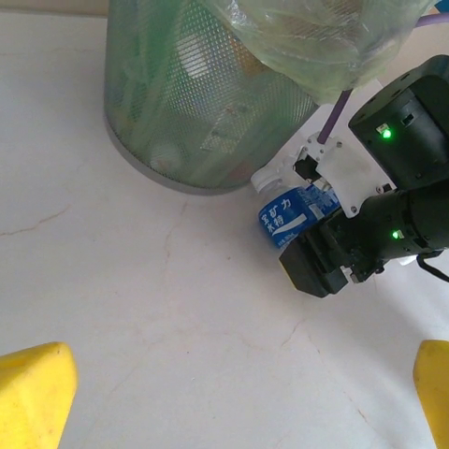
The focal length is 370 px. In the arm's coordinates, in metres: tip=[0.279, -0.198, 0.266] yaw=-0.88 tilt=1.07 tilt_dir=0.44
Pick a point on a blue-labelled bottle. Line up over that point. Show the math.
Blue-labelled bottle: pixel (289, 213)
Going straight down, the gripper lands at: (116, 426)
Offset right in the image ≈ 0.139 m
Offset up in the image ≈ 0.201 m
Image right, in the arm's axes = (cos(yaw), sin(yaw)) = (cos(-0.88), sin(-0.88)) = (0.637, -0.771)
Image up, in the arm's axes = (-sin(yaw), cos(yaw)) = (0.771, 0.637)
Move = offset right × image right + offset up × image up = 0.139 × (0.637, -0.771) + 0.201 × (0.771, 0.637) = (0.244, 0.021) m
Goal = tip + move = (0.279, -0.198) + (0.244, 0.021) = (0.523, -0.177) m
Length of the move = √(0.244² + 0.021²) = 0.245 m
Lined up already (within 0.02 m)? 0.245 ≥ 0.02, so no
